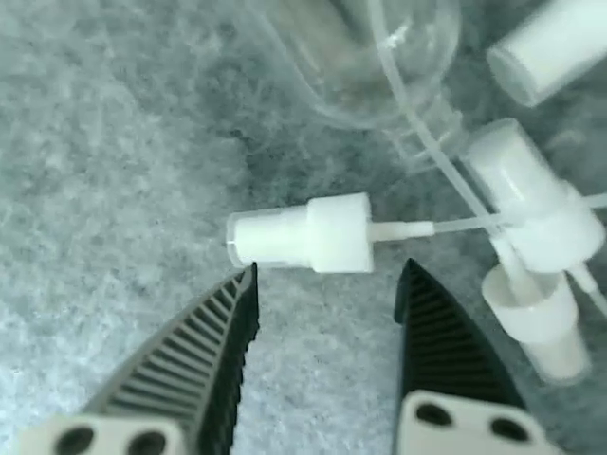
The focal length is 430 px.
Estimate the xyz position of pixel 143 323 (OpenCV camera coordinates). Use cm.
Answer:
(-6.0, 3.4, 16.3)

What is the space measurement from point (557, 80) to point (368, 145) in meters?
0.05

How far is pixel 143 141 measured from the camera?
0.14 metres

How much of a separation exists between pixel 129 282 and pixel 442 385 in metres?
0.12

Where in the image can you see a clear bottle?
(371, 56)

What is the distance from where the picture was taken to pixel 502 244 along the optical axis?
127 mm

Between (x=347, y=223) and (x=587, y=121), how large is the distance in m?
0.08

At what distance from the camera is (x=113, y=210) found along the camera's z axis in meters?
0.15

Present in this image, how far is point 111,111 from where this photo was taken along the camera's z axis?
13.7 cm

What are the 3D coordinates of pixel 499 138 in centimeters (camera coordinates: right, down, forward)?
(5.4, -2.6, 11.8)

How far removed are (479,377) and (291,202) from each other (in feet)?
0.26

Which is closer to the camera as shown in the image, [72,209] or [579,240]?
[579,240]

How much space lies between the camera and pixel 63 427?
72mm

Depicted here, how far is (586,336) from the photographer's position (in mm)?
152

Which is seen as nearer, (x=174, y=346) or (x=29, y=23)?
(x=174, y=346)

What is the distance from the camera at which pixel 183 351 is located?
0.314ft

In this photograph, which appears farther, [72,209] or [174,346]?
[72,209]

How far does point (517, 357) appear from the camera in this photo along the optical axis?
0.518ft
